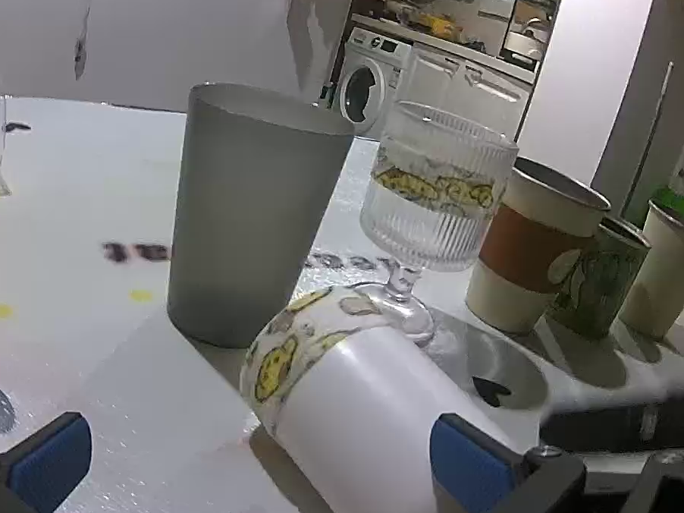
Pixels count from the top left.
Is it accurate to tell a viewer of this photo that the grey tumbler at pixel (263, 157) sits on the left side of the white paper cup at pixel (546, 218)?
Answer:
yes
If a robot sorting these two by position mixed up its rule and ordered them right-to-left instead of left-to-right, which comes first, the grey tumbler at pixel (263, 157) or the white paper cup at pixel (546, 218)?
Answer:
the white paper cup
